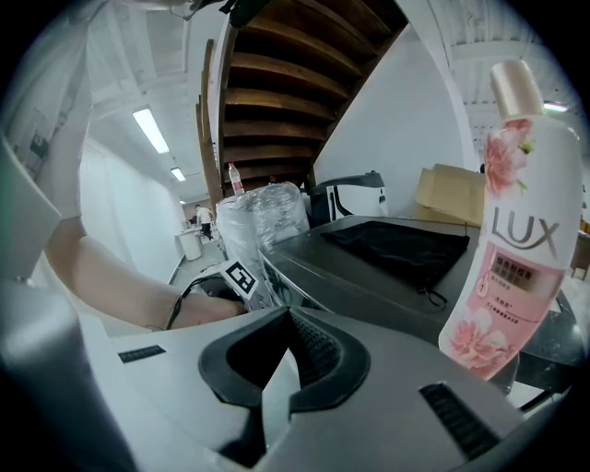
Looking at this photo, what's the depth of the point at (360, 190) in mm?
Depth: 990 mm.

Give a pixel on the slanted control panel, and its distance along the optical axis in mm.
I can't find the slanted control panel in this picture.

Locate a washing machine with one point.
I can't answer that: there isn't a washing machine in the photo.

